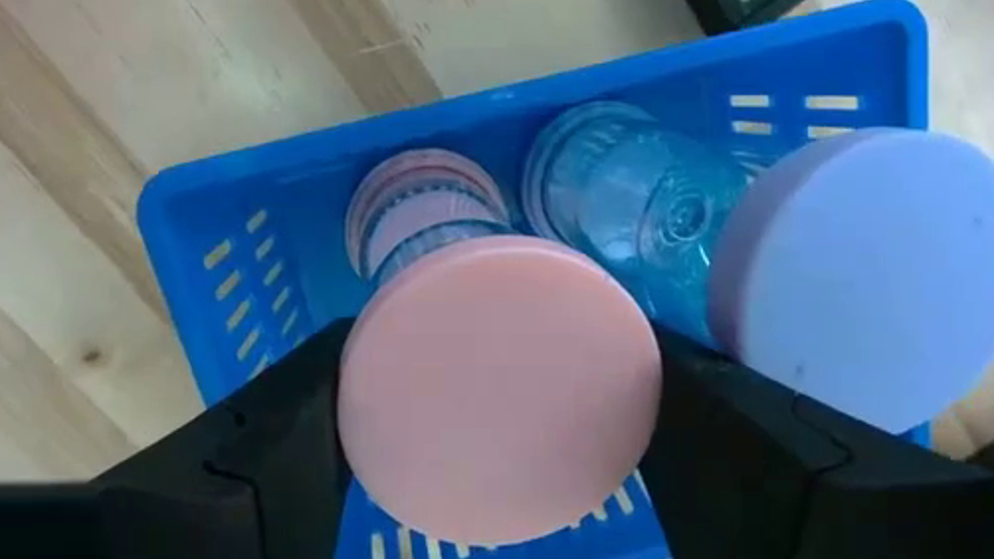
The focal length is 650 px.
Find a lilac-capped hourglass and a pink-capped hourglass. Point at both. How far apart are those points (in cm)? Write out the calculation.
Lilac-capped hourglass: pixel (872, 276), depth ≈ 8.4 cm
Pink-capped hourglass: pixel (499, 391), depth ≈ 8.6 cm
Difference in the image plane ≈ 5.1 cm
Depth difference = 8.6 - 8.4 = 0.2 cm
Straight-line distance = √(difference in the image plane² + depth difference²) = √(5.1² + 0.2²) = 5.1 cm
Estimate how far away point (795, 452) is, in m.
0.063
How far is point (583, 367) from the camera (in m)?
0.086
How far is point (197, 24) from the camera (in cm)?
16.2
